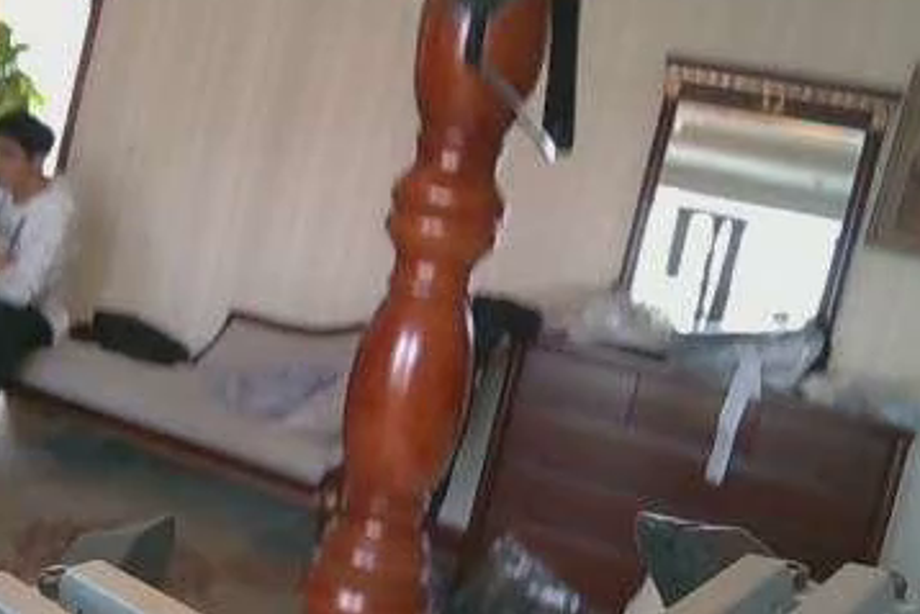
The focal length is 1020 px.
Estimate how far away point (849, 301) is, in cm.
332.1
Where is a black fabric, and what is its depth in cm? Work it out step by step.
Position in the image: (119, 330)
Edge pixels: (88, 321), (188, 355)
Size in the image = √((188 - 88)² + (355 - 321)²) = 106 px
Physical size ≈ 41.5 cm
Distance = focal length · physical size / size in the image = 1020 · 41.5 / 106 = 399.3 cm
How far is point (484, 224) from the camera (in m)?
0.646
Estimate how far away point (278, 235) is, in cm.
399.8
